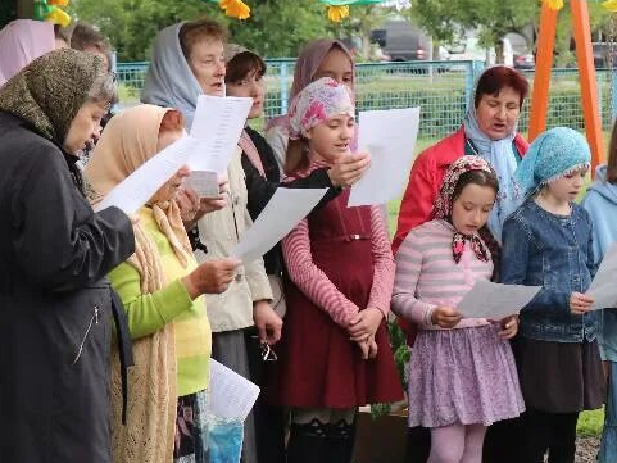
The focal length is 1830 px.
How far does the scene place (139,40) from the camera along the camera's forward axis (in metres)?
29.4

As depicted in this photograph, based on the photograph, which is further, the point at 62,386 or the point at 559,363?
the point at 559,363

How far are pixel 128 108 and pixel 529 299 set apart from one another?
1.69m

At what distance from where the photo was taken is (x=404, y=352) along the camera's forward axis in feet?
26.1

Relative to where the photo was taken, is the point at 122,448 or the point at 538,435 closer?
the point at 122,448

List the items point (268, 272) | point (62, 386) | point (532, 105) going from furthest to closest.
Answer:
point (532, 105) > point (268, 272) > point (62, 386)

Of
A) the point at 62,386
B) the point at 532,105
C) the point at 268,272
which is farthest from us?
the point at 532,105

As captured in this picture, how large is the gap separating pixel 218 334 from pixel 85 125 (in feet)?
5.05

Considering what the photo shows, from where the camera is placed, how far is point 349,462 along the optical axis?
6.63m

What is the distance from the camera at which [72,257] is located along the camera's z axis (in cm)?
467

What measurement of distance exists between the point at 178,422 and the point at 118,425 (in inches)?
11.1

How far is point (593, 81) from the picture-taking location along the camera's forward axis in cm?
1123

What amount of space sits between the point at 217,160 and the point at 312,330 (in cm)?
137

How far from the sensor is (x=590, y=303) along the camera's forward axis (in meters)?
6.44

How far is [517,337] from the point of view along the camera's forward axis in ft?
22.0

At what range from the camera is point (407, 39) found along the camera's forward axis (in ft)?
184

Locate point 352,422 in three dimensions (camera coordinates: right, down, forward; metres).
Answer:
(0.16, 0.69, 6.60)

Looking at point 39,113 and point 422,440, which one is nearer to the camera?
point 39,113

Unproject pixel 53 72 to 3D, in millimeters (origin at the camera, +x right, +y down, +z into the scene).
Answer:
(-666, -416, 4844)

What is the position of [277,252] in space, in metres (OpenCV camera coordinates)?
(-0.11, 0.07, 6.53)

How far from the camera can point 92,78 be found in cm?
487

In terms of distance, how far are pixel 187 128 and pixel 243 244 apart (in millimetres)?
581

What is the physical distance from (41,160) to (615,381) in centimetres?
283
